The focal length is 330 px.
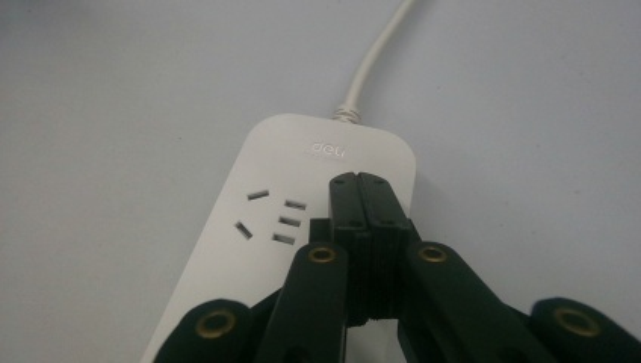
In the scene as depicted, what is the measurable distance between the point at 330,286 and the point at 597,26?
25.2 centimetres

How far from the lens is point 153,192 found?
6.33 inches

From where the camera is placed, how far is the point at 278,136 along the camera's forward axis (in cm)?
13.8

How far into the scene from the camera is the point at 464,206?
14.9cm

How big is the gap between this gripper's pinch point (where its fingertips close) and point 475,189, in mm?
76

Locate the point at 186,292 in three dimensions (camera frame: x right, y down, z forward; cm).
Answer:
(-4.3, 3.6, 10.7)

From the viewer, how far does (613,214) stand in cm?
14.4

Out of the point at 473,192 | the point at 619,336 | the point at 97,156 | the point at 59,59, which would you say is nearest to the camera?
the point at 619,336

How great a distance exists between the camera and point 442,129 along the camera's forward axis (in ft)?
0.563

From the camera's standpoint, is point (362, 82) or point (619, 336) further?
point (362, 82)

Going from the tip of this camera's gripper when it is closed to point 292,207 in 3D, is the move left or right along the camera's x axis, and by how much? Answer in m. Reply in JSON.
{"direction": "left", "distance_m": 0.019}

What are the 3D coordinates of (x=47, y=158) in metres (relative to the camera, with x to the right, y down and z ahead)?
(-0.146, -0.012, 0.174)

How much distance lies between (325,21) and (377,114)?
0.280ft

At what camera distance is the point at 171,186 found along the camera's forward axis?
16.2 cm

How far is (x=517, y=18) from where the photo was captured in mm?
212

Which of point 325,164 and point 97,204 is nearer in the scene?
point 325,164

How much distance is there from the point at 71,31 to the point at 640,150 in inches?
13.71

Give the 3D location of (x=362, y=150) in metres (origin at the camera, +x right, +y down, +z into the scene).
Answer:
(0.017, -0.012, 0.132)

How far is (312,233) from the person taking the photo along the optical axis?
0.092 m

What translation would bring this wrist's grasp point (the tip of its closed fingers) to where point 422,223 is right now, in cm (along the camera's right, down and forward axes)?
(3.7, 1.2, 3.4)

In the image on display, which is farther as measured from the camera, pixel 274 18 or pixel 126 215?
pixel 274 18

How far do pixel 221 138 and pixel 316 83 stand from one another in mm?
63

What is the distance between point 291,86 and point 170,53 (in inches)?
3.43

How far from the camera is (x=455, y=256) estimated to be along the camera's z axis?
0.070 m

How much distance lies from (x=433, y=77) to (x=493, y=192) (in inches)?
3.03

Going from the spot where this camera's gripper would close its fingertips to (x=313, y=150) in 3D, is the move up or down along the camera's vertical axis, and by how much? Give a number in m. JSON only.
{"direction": "up", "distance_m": 0.019}

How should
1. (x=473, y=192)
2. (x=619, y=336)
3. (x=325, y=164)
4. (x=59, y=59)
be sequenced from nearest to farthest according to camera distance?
(x=619, y=336)
(x=325, y=164)
(x=473, y=192)
(x=59, y=59)
